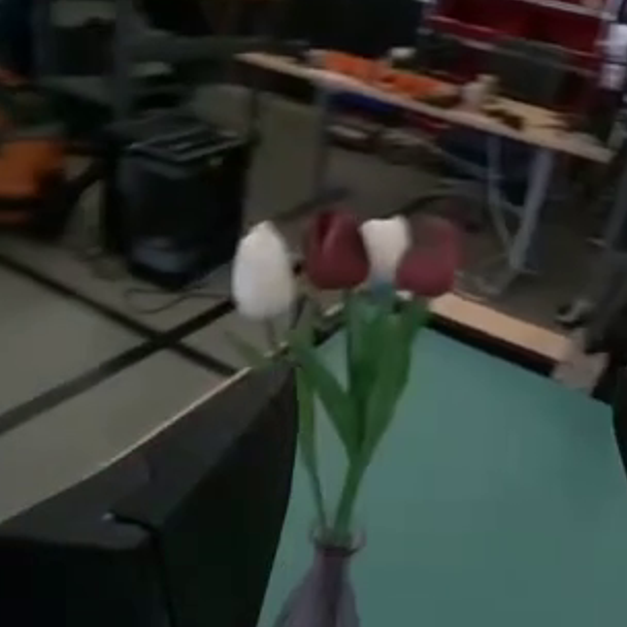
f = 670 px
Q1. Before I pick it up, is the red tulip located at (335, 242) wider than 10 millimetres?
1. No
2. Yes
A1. 2.

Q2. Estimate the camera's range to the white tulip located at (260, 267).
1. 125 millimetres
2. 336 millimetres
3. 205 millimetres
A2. 2.

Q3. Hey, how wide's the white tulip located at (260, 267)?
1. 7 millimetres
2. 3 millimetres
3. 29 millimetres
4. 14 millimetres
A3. 3.

